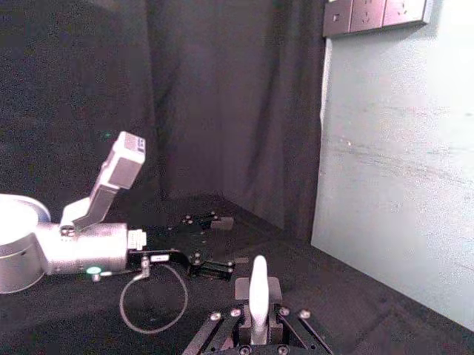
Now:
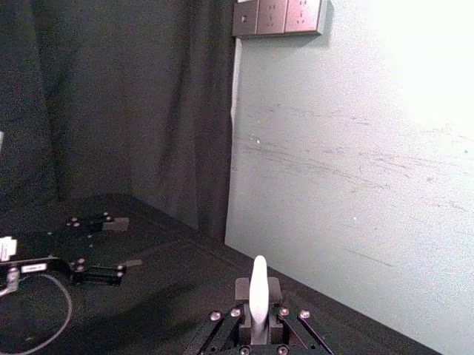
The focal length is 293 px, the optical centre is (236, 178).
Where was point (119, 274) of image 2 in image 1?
[230, 270]
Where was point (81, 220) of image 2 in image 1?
[193, 217]
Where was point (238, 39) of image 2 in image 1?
[329, 39]
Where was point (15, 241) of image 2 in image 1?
[145, 233]
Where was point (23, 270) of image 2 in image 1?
[151, 259]
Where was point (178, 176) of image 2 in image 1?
[265, 178]
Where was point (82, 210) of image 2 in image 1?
[182, 209]
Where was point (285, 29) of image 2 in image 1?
[383, 23]
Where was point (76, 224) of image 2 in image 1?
[190, 221]
